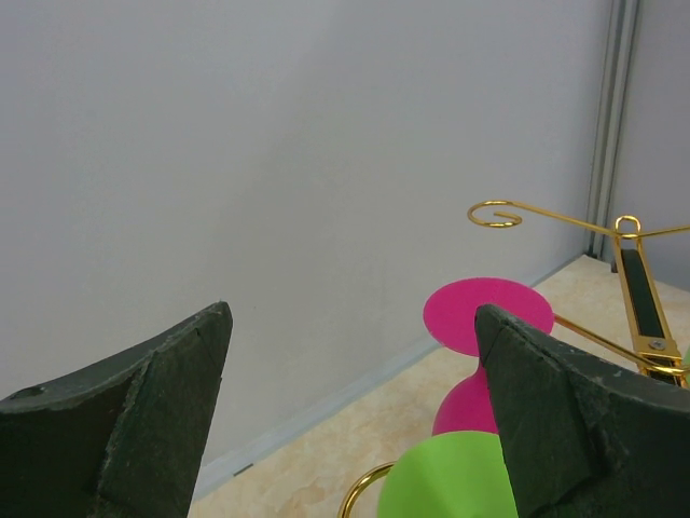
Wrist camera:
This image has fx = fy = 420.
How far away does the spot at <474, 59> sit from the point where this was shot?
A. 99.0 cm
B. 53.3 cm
B

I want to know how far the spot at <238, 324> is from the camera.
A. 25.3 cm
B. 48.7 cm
B

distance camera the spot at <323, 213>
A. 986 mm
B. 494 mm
B

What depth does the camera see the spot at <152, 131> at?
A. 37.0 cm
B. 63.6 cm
A

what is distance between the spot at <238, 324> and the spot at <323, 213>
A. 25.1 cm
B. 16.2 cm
B

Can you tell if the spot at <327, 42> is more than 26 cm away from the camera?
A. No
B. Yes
B

